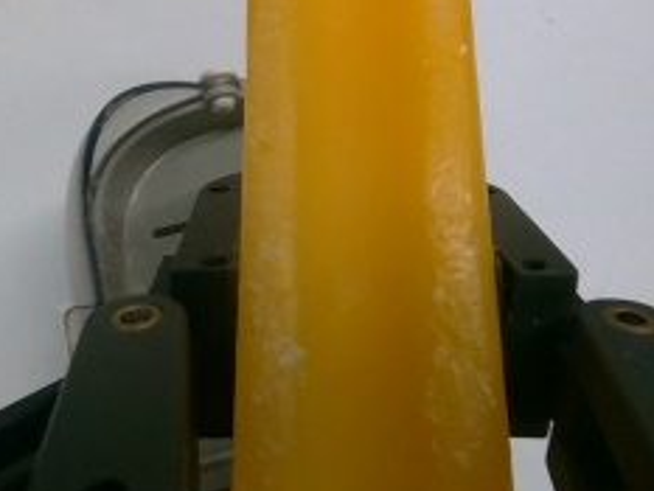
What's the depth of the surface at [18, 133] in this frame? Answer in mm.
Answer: 178
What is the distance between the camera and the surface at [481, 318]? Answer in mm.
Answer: 74
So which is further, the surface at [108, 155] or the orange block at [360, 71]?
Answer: surface at [108, 155]
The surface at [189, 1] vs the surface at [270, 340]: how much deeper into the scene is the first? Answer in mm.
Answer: 130
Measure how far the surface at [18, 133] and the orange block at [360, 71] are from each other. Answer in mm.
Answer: 136
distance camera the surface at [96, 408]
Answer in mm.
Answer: 62
